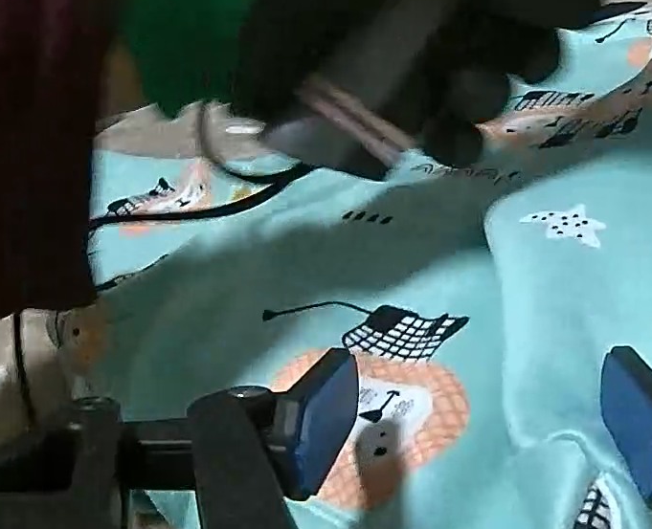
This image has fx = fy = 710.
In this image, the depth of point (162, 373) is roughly 22.1 centimetres.
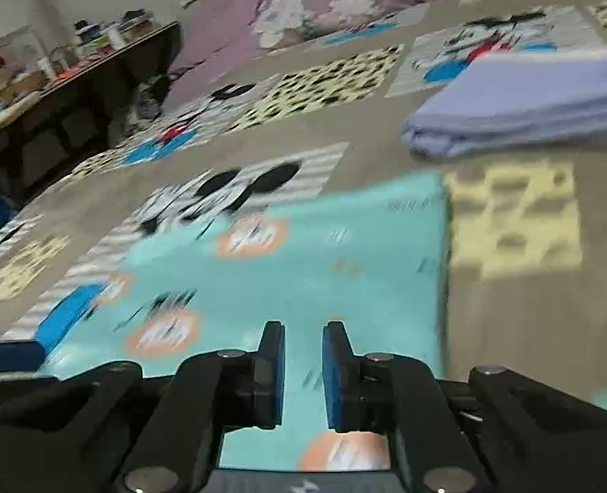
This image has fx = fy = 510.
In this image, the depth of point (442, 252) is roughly 31.0 centimetres.
